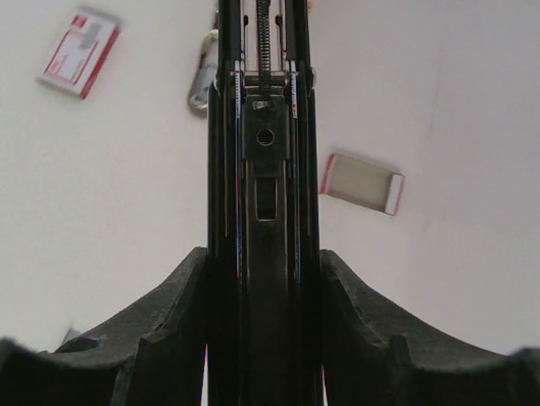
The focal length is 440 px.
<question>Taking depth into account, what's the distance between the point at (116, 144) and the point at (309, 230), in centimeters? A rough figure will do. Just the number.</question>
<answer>28</answer>
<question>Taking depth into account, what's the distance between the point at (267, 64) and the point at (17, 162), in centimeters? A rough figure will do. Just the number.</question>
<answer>30</answer>
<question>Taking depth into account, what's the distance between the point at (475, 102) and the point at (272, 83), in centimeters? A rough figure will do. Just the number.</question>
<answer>37</answer>
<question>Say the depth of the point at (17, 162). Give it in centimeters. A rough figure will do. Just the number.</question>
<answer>34</answer>
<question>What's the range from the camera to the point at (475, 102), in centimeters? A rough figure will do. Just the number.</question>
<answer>42</answer>
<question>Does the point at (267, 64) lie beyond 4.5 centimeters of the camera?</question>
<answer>Yep.</answer>
